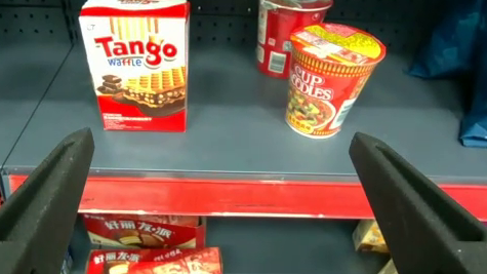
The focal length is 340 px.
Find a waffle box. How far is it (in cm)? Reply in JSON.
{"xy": [116, 229], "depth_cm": 68.9}
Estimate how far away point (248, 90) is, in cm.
46.8
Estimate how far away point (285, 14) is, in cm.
43.1
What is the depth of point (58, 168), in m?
0.10
